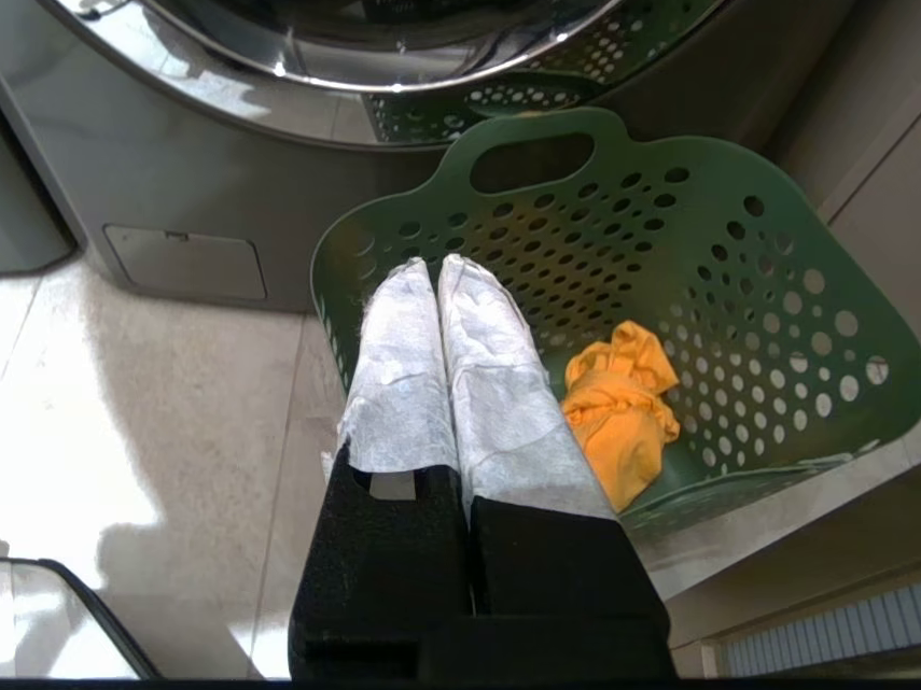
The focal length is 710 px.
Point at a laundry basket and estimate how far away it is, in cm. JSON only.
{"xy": [709, 241], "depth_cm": 62.6}
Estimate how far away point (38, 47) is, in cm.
53.8
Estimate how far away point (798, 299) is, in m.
0.564
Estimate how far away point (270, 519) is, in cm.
70.9
